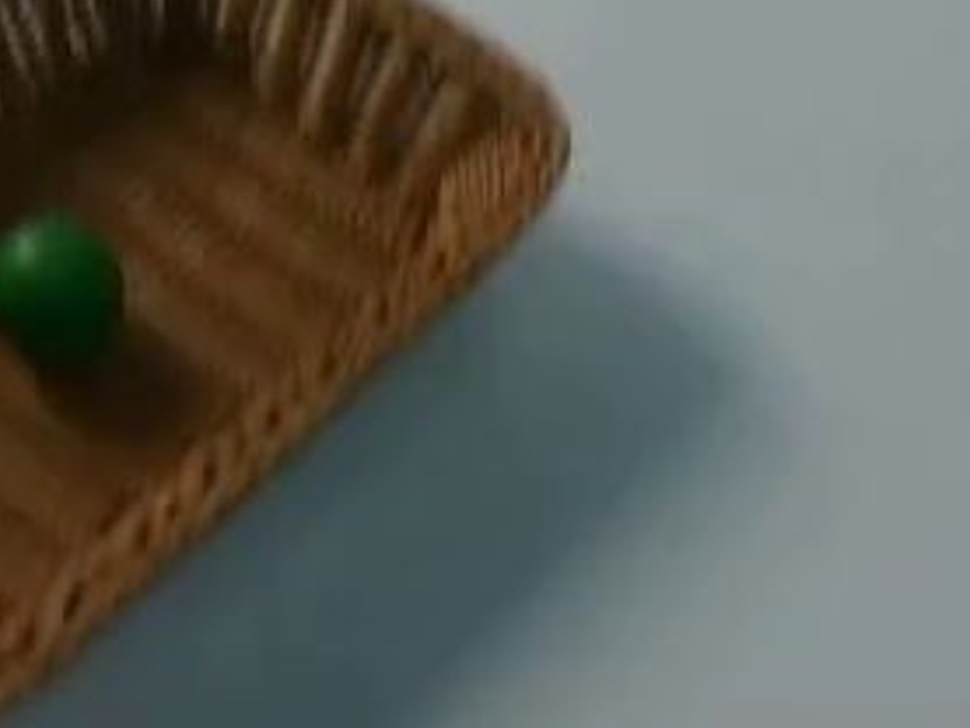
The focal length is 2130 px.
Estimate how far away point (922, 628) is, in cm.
63.2
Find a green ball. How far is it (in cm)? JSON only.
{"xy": [54, 285], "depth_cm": 62.5}
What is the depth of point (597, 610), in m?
0.63
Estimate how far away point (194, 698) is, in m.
0.60
